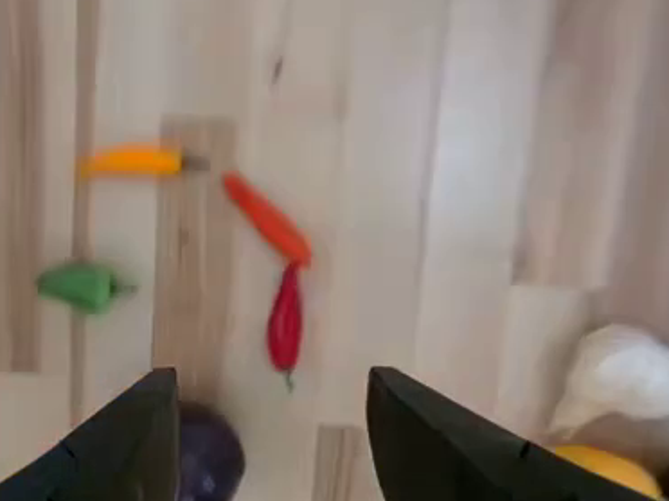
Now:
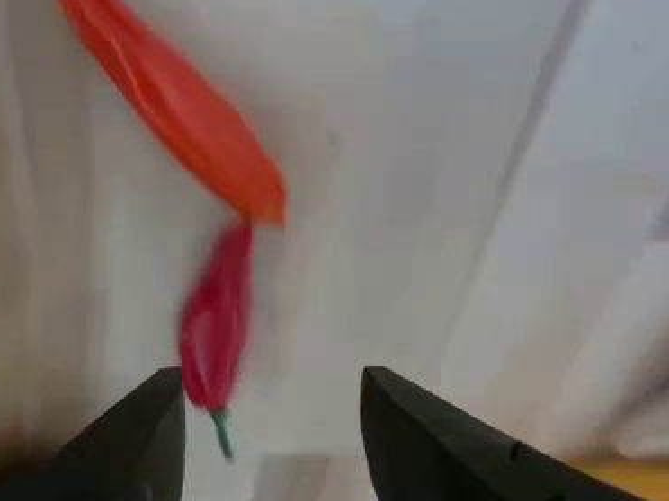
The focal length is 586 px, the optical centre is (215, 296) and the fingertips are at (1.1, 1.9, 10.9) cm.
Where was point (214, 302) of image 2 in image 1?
[282, 305]
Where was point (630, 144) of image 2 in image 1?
[477, 234]
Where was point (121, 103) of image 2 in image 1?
[245, 220]
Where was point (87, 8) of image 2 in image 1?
[233, 188]
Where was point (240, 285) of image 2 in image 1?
[294, 300]
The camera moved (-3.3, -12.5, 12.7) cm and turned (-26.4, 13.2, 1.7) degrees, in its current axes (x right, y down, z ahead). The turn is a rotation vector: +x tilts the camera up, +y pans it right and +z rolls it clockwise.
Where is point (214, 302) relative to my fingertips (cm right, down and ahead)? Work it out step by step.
Match in image 1: (282, 305)
Lens distortion: small
Without the rotation = (282, 305) rotated by (26.4, -13.2, -1.7) degrees = (140, 15)
Disparity in y = 15 − 302 = -287 px
Pixels from centre = 15 − 296 = -281 px
Depth = (focal length × move down − pixels from centre × move ahead) ÷ disparity = (586 × (-12.5) − (-281) × 12.7) ÷ (-287) = (-7325 − (-3568.7)) ÷ (-287) = -3756.3 ÷ (-287) = 13.1 cm
Right of the camera = (x − centre x) × depth ÷ focal length = (214 − 215) × 13.1 ÷ 586 = 0.0 cm
Down from the camera = (y − centre y) × depth ÷ focal length = (302 − 296) × 13.1 ÷ 586 = 0.1 cm
From the fingertips = (right, down, depth) − fingertips = (0.0, 0.1, 13.1) − (1.1, 1.9, 10.9) = (-1.1, -1.8, 2.2) cm
Is that point where the fingertips would close? no
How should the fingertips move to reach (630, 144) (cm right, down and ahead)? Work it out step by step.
Match in image 1: (477, 234)
Lens distortion: small
Without the rotation = (477, 234) rotated by (26.4, -13.2, -1.7) degrees = (349, -66)
Disparity in x = 349 − 630 = -281 px
Pixels from centre = 349 − 215 = 134 px
Depth = (focal length × move right − pixels from centre × move ahead) ÷ disparity = (586 × (-3.3) − 134 × 12.7) ÷ (-281) = (-1933.8 − 1701.8) ÷ (-281) = -3635.6 ÷ (-281) = 12.9 cm
Right of the camera = (x − centre x) × depth ÷ focal length = (630 − 215) × 12.9 ÷ 586 = 9.1 cm
Down from the camera = (y − centre y) × depth ÷ focal length = (144 − 296) × 12.9 ÷ 586 = -3.3 cm
From the fingertips = (right, down, depth) − fingertips = (9.1, -3.3, 12.9) − (1.1, 1.9, 10.9) = (8.0, -5.2, 2.0) cm
Is that point where the fingertips would close? no
